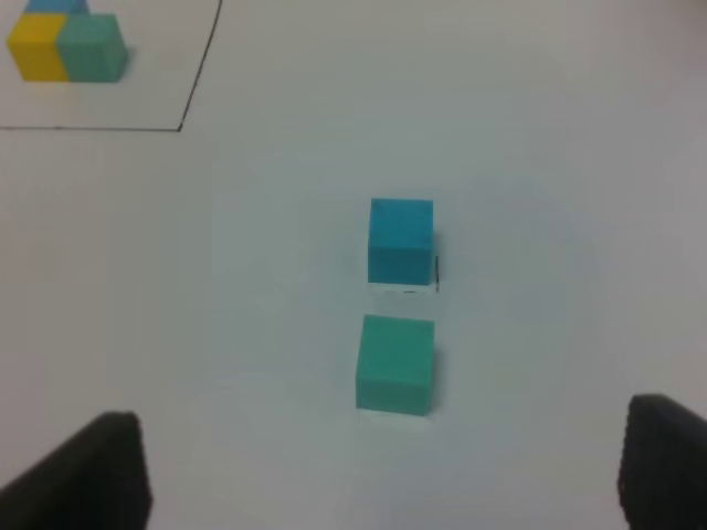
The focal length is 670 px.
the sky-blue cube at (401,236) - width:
3.9 cm.
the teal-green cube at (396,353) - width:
4.1 cm.
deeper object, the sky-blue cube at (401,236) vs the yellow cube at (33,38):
The yellow cube.
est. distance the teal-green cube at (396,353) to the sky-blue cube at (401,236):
8.2 cm.
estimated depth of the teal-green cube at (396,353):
37.0 cm.
